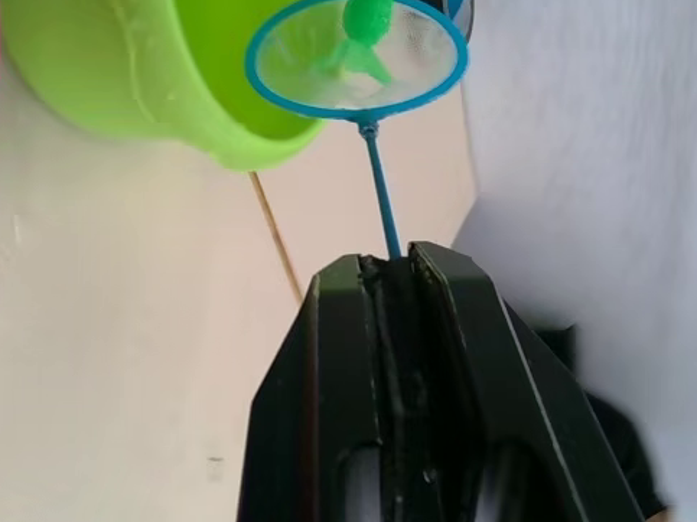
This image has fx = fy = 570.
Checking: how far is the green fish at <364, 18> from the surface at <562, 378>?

approximately 17.0cm

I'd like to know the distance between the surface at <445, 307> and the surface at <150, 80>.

approximately 14.3cm

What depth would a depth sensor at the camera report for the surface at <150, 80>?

approximately 17.5cm

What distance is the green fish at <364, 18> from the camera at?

approximately 20.0cm

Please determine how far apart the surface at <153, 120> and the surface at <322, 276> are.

approximately 13.4cm

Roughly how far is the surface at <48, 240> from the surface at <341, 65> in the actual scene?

approximately 14.1cm

